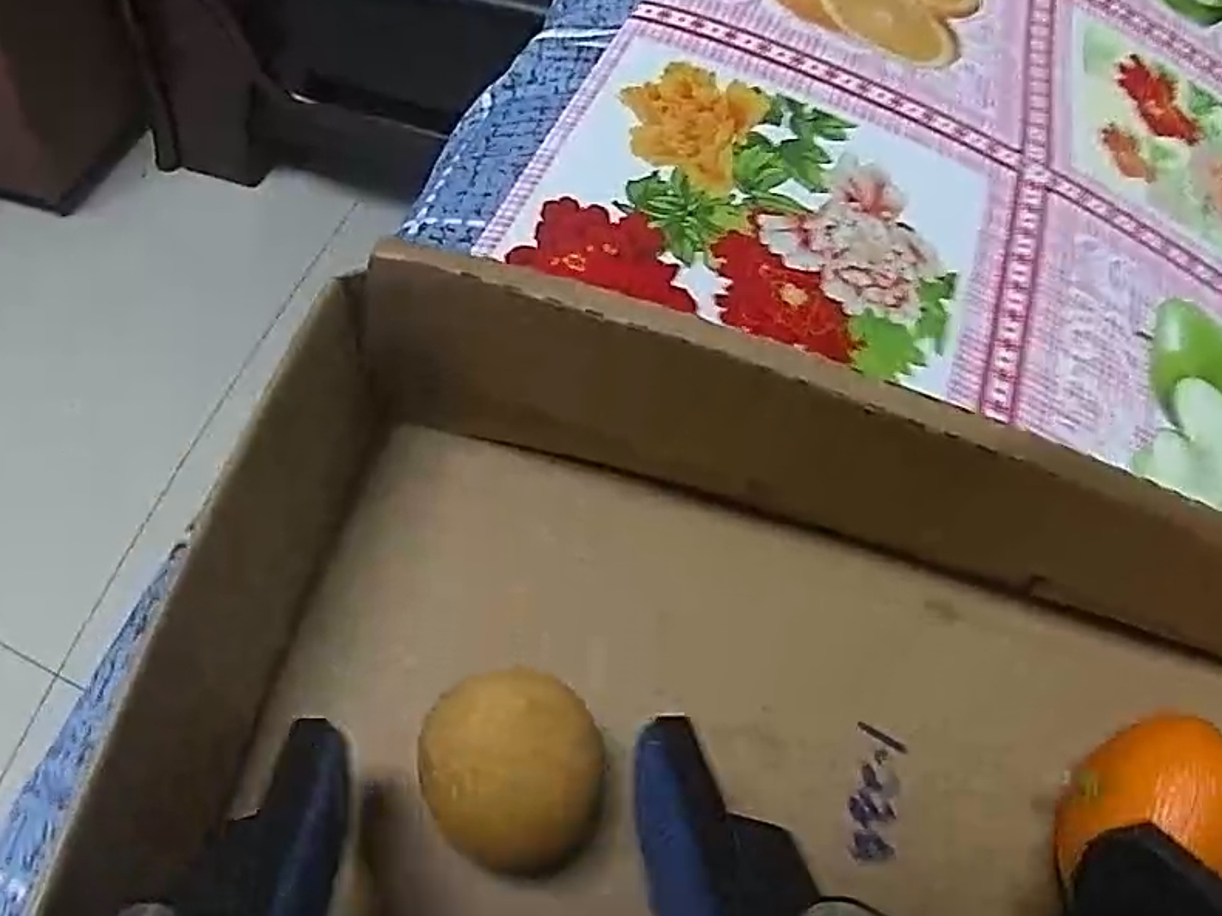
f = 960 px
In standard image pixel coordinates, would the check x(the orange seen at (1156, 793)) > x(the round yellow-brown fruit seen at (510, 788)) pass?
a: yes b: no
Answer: a
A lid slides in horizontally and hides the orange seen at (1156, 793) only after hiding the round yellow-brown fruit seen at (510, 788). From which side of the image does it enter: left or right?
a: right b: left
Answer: b
